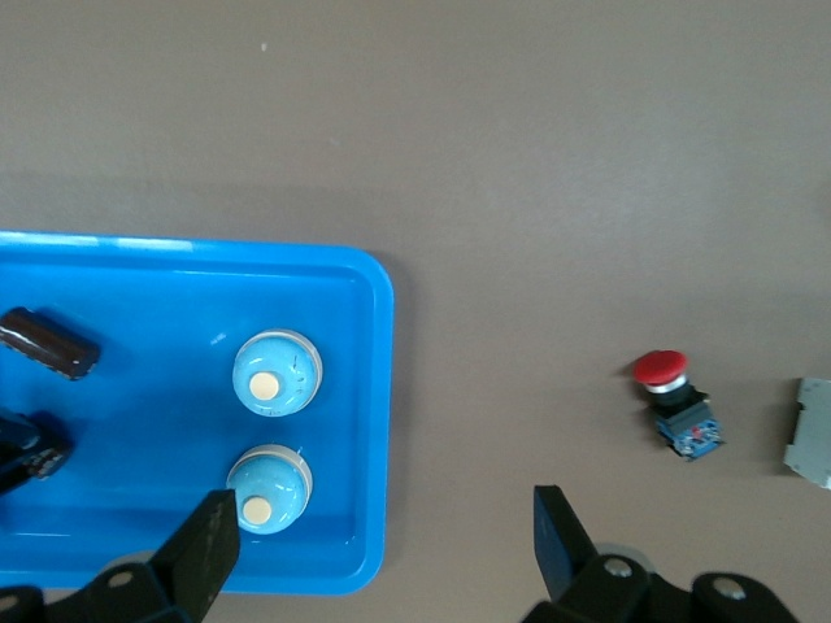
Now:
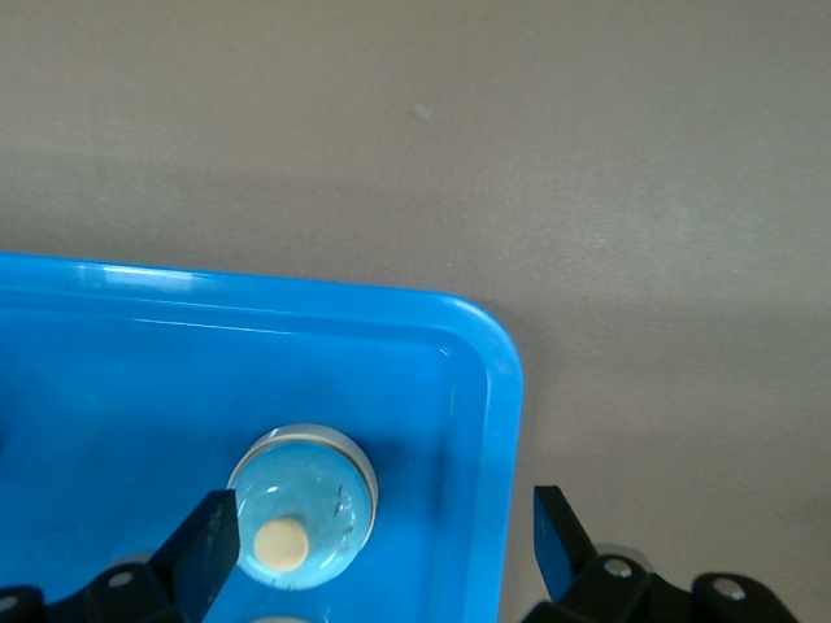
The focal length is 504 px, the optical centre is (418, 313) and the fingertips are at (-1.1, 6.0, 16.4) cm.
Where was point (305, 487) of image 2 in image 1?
[277, 358]
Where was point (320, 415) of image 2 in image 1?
[284, 323]
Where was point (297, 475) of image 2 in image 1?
[273, 352]
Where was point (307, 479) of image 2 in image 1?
[278, 354]
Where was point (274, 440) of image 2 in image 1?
[260, 337]
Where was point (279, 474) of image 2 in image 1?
[263, 352]
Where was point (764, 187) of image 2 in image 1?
[542, 176]
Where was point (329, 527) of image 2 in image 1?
[290, 377]
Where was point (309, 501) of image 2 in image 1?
[278, 363]
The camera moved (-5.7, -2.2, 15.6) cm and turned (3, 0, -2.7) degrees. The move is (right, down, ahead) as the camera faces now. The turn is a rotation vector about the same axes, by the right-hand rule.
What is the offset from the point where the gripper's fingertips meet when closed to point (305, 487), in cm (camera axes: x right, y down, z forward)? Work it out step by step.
In image 1: (277, 358)
Lens distortion: small
With the camera's turn undone = (277, 358) rotated by (-3, 0, 2.7) degrees = (274, 378)
Parallax in y = 378 - 487 = -109 px
Pixels from centre = 378 - 313 = 65 px
Depth = (focal length * move down - pixels from centre * move ahead) / parallax = (504 * (-2.2) - 65 * 15.6) / (-109) = (-1108.8 - 1014) / (-109) = -2122.8 / (-109) = 19.5 cm
Right of the camera = (x - centre x) * depth / focal length = (305 - 418) * 19.5 / 504 = -4.4 cm
Down from the camera = (y - centre y) * depth / focal length = (487 - 313) * 19.5 / 504 = 6.7 cm
Offset = (right, down, depth) - fingertips = (-4.4, 6.7, 19.5) - (-1.1, 6.0, 16.4) = (-3.3, 0.7, 3.1) cm
Between the fingers? no
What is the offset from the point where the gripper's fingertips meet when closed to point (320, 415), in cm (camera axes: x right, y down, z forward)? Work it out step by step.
In image 1: (284, 323)
Lens distortion: small
With the camera's turn undone = (284, 323) rotated by (-3, 0, 2.7) degrees = (283, 343)
Parallax in y = 343 - 415 = -72 px
Pixels from centre = 343 - 313 = 30 px
Depth = (focal length * move down - pixels from centre * move ahead) / parallax = (504 * (-2.2) - 30 * 15.6) / (-72) = (-1108.8 - 468) / (-72) = -1576.8 / (-72) = 21.9 cm
Right of the camera = (x - centre x) * depth / focal length = (320 - 418) * 21.9 / 504 = -4.3 cm
Down from the camera = (y - centre y) * depth / focal length = (415 - 313) * 21.9 / 504 = 4.4 cm
Offset = (right, down, depth) - fingertips = (-4.3, 4.4, 21.9) - (-1.1, 6.0, 16.4) = (-3.2, -1.6, 5.5) cm
Between the fingers? no
